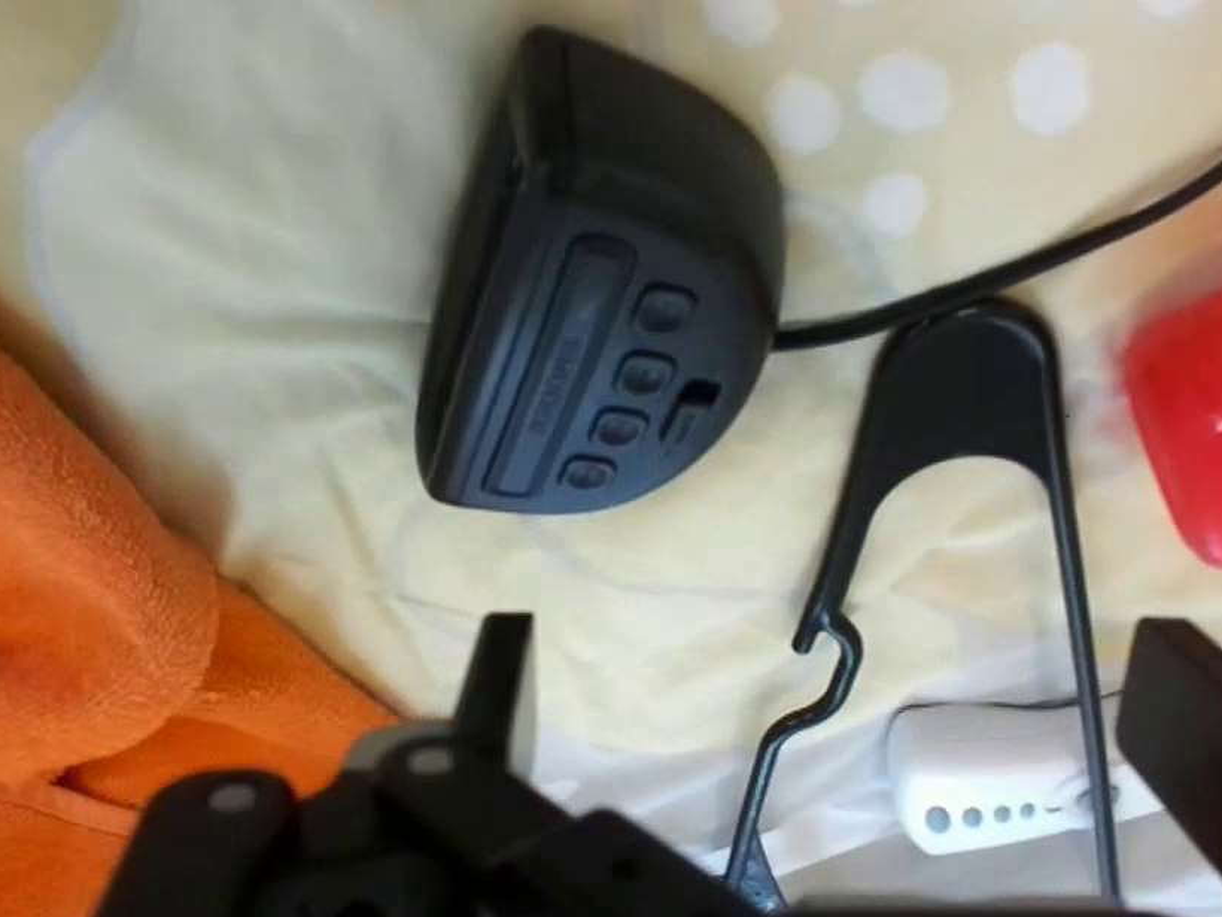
Q: Find the true width of the white box at (1000,777). Tell me briefly.
A: Measured across, the white box at (1000,777) comes to 0.061 m.
Q: Does the white box at (1000,777) or the black alarm clock at (613,328) sit farther from the camera? Answer in a sentence.
A: Of the pair the white box at (1000,777) and the black alarm clock at (613,328), the one farther out is the white box.
